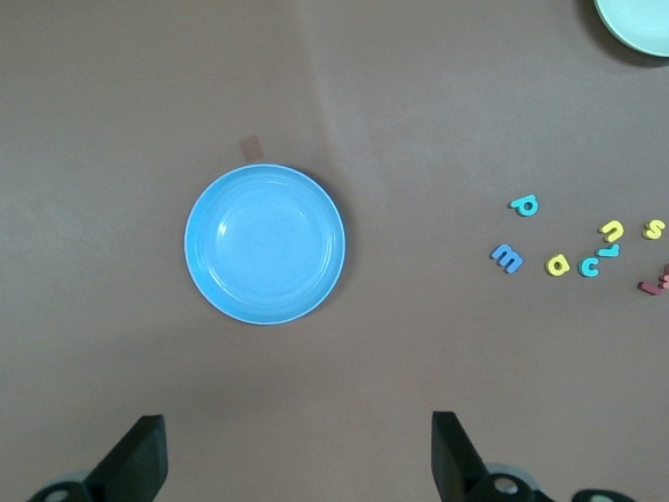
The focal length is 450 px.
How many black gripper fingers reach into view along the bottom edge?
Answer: Two fingers
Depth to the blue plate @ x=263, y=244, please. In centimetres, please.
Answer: around 57.0 cm
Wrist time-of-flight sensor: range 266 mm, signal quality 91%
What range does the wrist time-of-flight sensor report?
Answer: 266 mm
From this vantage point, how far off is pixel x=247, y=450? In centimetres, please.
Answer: around 59.6 cm
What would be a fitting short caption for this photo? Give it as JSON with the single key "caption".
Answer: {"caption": "A round blue plate and colourful letter shapes on a plain surface"}
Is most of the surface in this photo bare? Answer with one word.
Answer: Yes
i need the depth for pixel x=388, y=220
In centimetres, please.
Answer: around 57.6 cm
